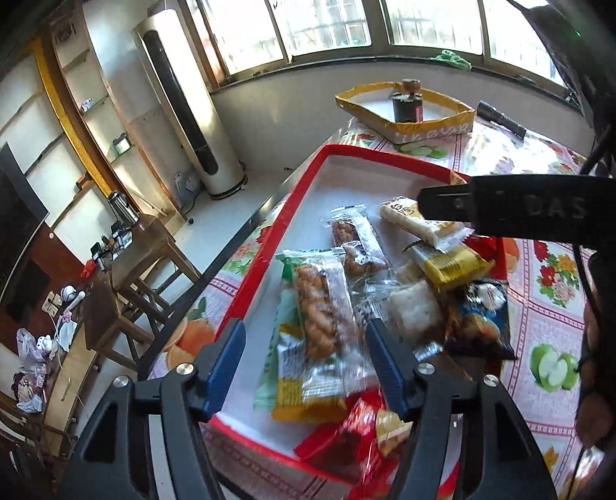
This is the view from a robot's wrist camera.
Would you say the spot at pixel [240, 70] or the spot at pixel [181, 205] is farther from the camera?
the spot at pixel [181, 205]

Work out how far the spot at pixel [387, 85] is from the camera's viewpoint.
46.2 cm

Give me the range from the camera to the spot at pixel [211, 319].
19.9 cm

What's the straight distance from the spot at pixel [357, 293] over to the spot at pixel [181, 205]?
209.5 cm

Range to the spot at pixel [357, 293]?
16.6 cm

